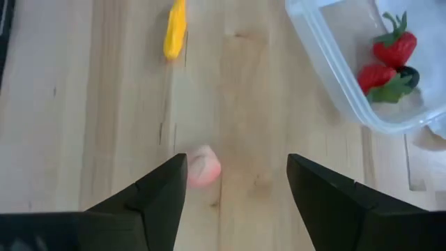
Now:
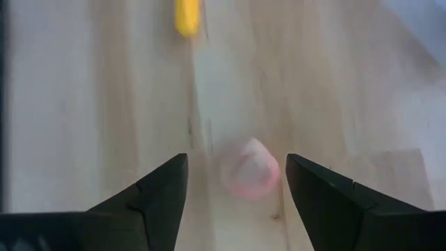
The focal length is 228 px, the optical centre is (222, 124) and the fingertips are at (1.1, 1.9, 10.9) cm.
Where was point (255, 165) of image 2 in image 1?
[204, 163]
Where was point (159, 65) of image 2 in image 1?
[144, 77]
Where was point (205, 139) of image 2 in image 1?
[171, 139]
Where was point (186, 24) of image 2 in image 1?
[171, 50]
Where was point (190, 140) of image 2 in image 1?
[159, 139]
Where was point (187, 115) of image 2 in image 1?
[160, 120]
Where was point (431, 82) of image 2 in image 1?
[333, 125]
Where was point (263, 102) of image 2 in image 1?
[219, 119]
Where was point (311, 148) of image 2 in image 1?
[247, 158]
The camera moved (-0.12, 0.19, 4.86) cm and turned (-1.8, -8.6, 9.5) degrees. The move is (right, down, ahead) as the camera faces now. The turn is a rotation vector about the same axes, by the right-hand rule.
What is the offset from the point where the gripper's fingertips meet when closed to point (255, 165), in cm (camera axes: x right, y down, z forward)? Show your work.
Same point in image 1: (204, 163)
Lens distortion: small, but the shift is too small to rely on once the turn is undone
Depth by eye ≈ 13.8 cm
Right of the camera = (x − centre x) × depth / focal length = (255 − 222) × 13.8 / 228 = 2.0 cm
Down from the camera = (y − centre y) × depth / focal length = (165 − 124) × 13.8 / 228 = 2.5 cm
Offset = (right, down, depth) − fingertips = (2.0, 2.5, 13.8) − (1.1, 1.9, 10.9) = (0.9, 0.6, 2.9) cm
Between the fingers? no
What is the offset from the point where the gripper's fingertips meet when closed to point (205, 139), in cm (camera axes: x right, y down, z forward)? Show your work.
Same point in image 1: (171, 139)
Lens distortion: small
Without the rotation = (171, 139) rotated by (1.8, 8.6, -9.5) degrees = (208, 137)
Disparity in x = 208 − 205 = 3 px, too small to triangulate
Depth by eye ≈ 14.7 cm
Right of the camera = (x − centre x) × depth / focal length = (205 − 222) × 14.7 / 228 = -1.1 cm
Down from the camera = (y − centre y) × depth / focal length = (139 − 124) × 14.7 / 228 = 1.0 cm
Offset = (right, down, depth) − fingertips = (-1.1, 1.0, 14.7) − (1.1, 1.9, 10.9) = (-2.2, -0.9, 3.8) cm
Between the fingers? no
